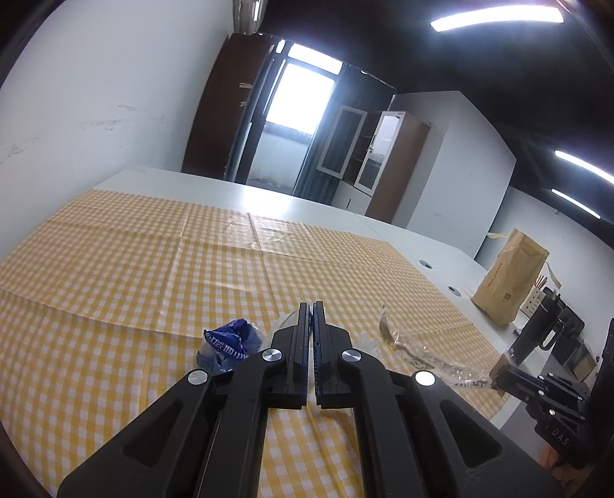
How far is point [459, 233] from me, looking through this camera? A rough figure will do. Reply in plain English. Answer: Point [459, 233] lies at roughly 278 centimeters from the camera.
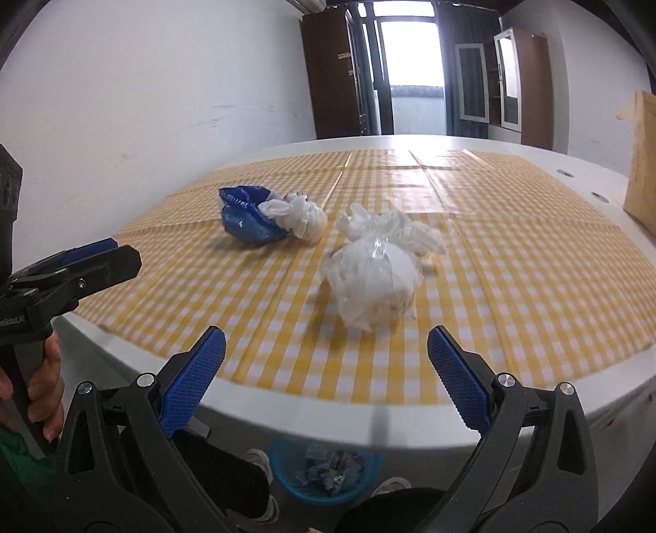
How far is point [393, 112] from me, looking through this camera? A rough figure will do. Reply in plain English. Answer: Point [393, 112] lies at roughly 303 centimeters from the camera.
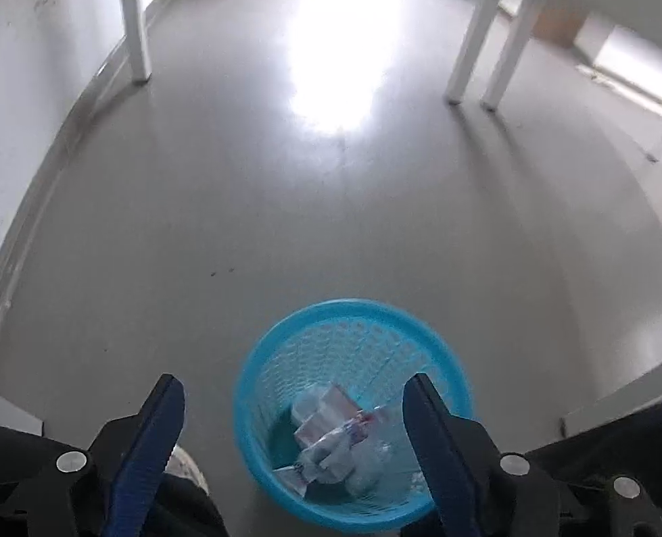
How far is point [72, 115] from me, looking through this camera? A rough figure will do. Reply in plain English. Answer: Point [72, 115] lies at roughly 91 centimeters from the camera.
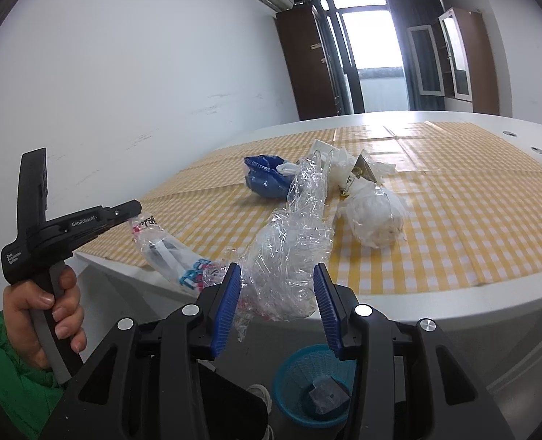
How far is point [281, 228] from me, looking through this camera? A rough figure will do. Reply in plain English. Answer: Point [281, 228] lies at roughly 15 centimeters from the camera.
